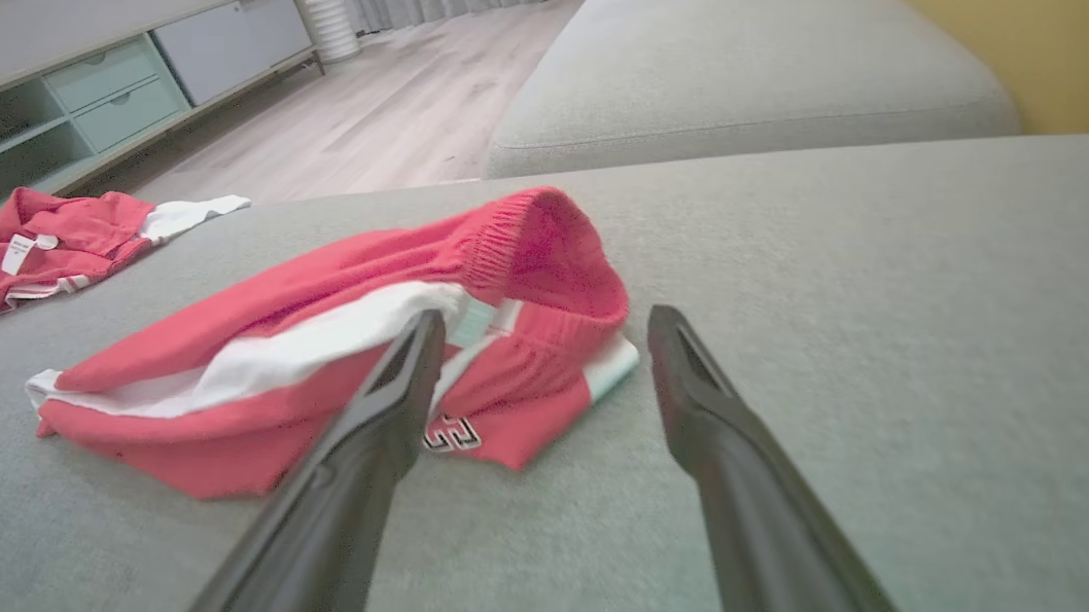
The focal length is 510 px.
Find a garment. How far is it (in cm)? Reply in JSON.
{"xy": [205, 399], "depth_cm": 20.3}
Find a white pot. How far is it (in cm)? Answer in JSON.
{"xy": [338, 44], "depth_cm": 303.5}
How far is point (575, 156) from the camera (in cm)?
55.5
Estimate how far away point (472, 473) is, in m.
0.19
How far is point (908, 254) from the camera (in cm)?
23.9
